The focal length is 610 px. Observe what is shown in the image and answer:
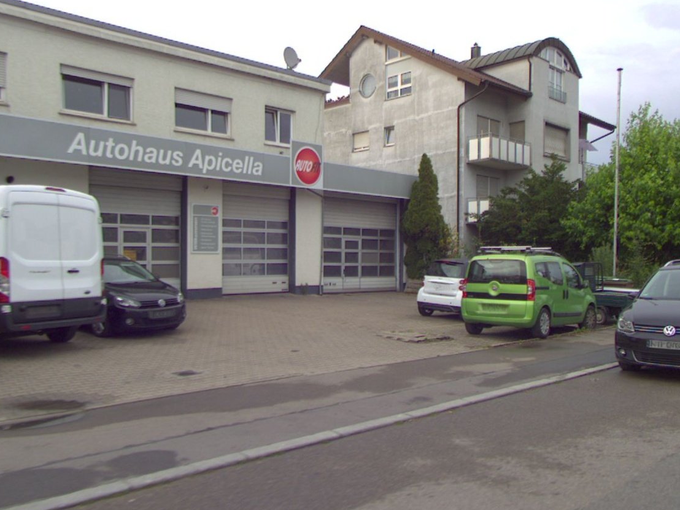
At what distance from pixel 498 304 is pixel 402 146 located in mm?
19484

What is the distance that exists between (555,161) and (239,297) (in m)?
15.5

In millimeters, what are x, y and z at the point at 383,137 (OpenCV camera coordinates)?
(2229, -5917, 32102)

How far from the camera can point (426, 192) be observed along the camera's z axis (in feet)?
77.0

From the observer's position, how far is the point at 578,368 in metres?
9.19

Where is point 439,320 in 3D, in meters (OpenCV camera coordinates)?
(2.43, 1.57, 15.31)

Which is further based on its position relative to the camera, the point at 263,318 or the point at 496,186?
the point at 496,186

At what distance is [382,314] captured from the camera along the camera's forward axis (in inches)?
635

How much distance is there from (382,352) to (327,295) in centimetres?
1091

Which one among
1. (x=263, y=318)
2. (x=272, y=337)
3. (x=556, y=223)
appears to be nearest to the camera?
(x=272, y=337)

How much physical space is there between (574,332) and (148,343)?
8772 millimetres

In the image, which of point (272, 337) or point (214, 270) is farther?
point (214, 270)

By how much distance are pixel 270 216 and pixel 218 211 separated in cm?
237

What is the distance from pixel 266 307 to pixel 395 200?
9822 millimetres

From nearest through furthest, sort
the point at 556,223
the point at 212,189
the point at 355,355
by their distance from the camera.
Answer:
1. the point at 355,355
2. the point at 212,189
3. the point at 556,223

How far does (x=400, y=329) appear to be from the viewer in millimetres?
13070

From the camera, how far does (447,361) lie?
9426 mm

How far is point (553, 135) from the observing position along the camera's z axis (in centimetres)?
3223

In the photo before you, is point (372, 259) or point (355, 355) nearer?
point (355, 355)

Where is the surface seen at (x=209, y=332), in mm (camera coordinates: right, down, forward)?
(-2574, 1477, 11797)

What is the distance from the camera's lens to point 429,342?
11.8 m

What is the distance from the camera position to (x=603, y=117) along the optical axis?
124 feet

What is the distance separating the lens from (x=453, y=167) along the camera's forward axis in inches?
1147
